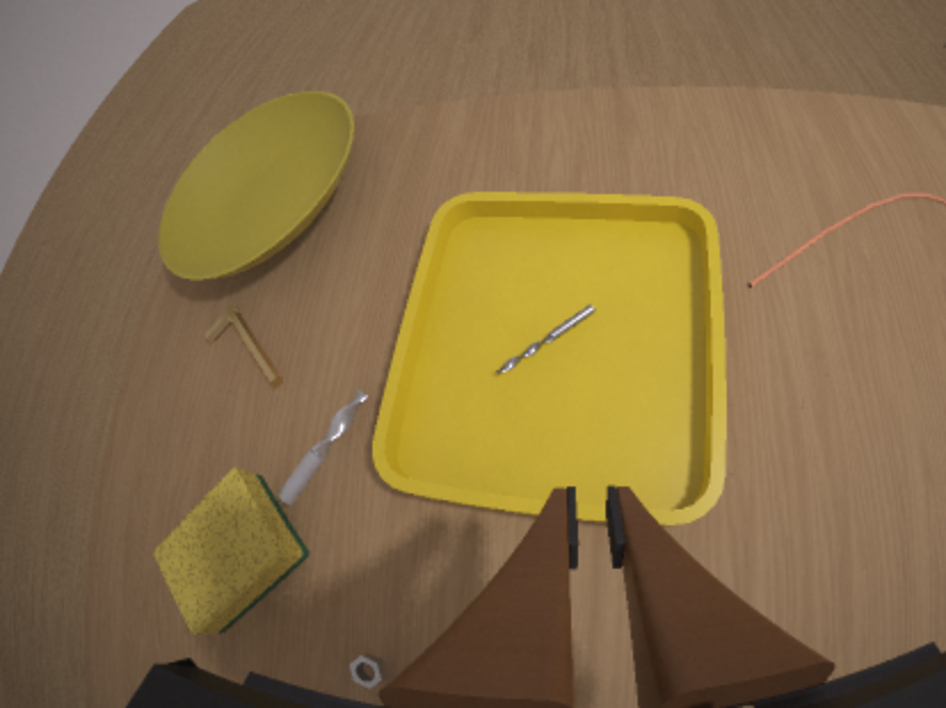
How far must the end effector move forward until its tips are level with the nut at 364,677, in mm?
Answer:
15
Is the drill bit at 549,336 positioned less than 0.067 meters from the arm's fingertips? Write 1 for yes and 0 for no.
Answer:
0
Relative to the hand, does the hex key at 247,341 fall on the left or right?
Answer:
left
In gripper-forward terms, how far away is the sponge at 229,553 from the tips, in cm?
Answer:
4.1
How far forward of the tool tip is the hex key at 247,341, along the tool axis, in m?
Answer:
0.150
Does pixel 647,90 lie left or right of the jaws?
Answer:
right
